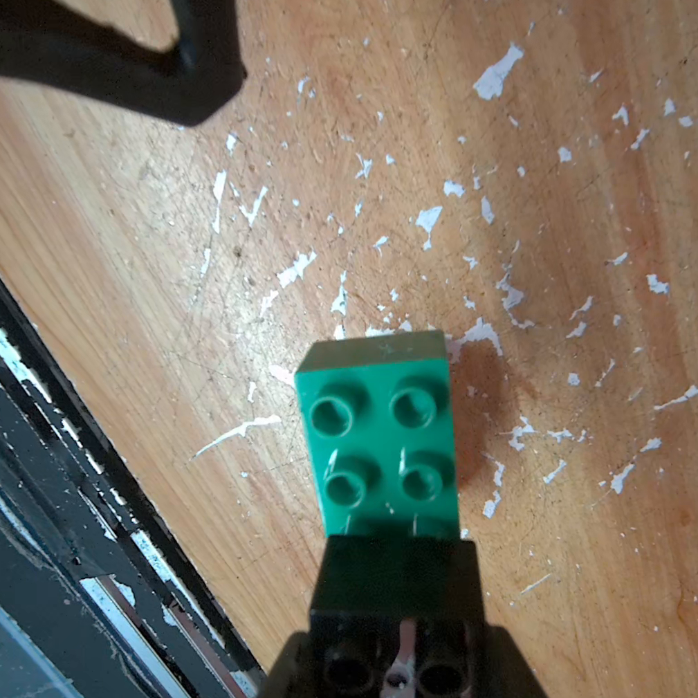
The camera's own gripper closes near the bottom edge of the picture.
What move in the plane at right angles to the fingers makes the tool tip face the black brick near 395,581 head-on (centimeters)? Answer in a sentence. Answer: Move 0.1 cm to the left and 1.8 cm up to align with the black brick near 395,581.
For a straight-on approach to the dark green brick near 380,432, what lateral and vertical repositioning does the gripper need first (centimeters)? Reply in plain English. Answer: 0.4 cm to the left and 3.9 cm up to line up with the dark green brick near 380,432.
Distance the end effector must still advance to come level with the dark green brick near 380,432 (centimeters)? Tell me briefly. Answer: 1.8 cm ahead.
